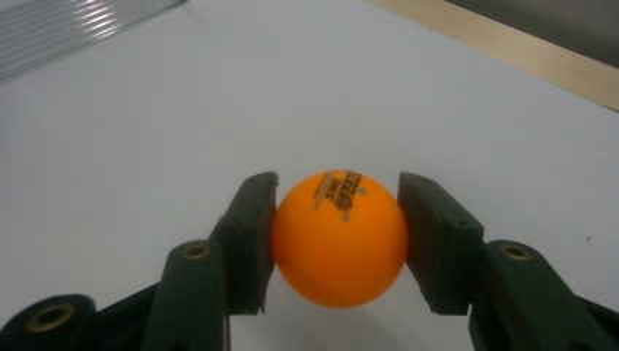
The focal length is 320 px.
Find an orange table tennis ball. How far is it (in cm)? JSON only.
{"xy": [337, 233], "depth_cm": 6.9}
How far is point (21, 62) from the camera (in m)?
0.229
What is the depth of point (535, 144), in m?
0.201
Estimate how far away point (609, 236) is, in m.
0.167
